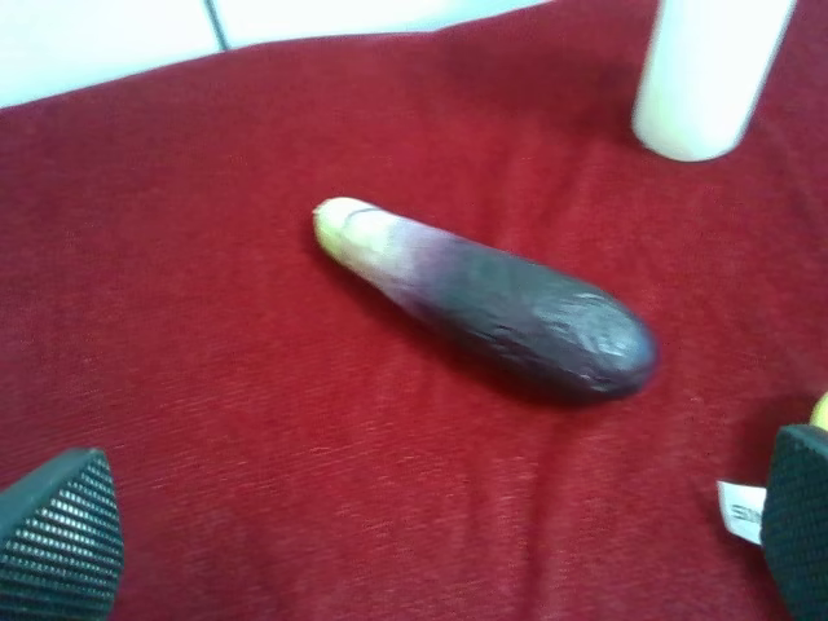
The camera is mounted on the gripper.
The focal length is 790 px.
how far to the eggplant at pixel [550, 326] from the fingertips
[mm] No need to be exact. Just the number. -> 170
